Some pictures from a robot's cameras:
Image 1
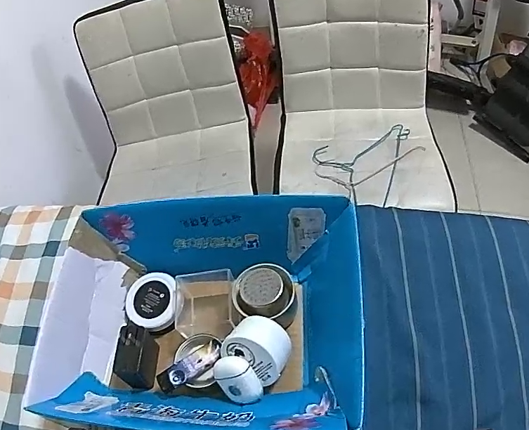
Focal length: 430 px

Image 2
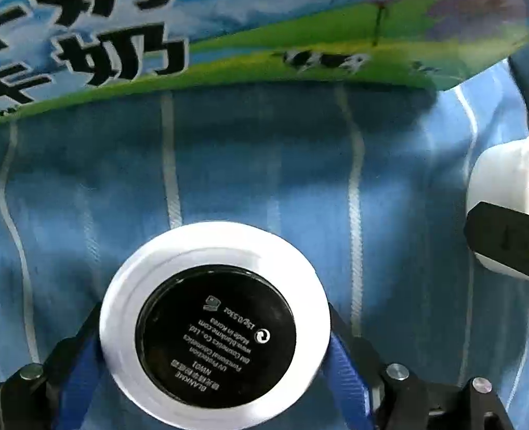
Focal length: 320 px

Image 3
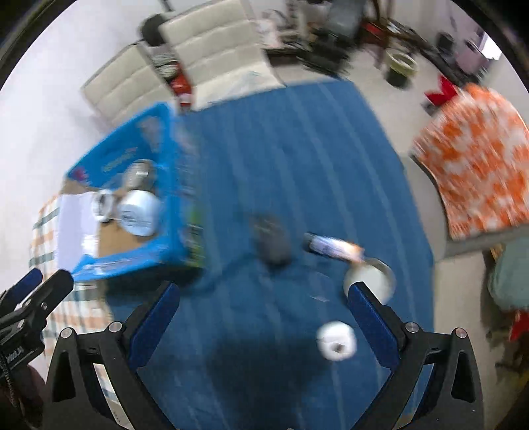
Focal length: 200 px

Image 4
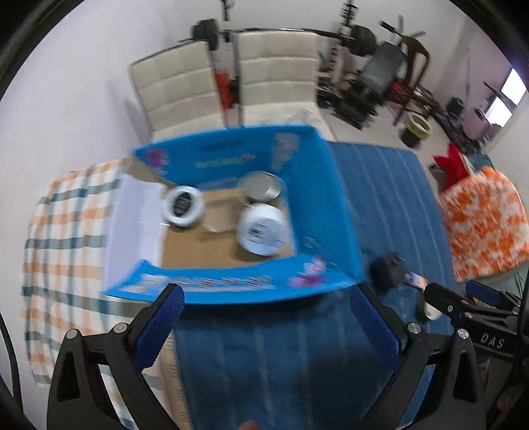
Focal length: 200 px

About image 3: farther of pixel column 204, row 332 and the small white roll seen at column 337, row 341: Pixel column 204, row 332
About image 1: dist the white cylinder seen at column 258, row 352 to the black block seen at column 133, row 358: 14 cm
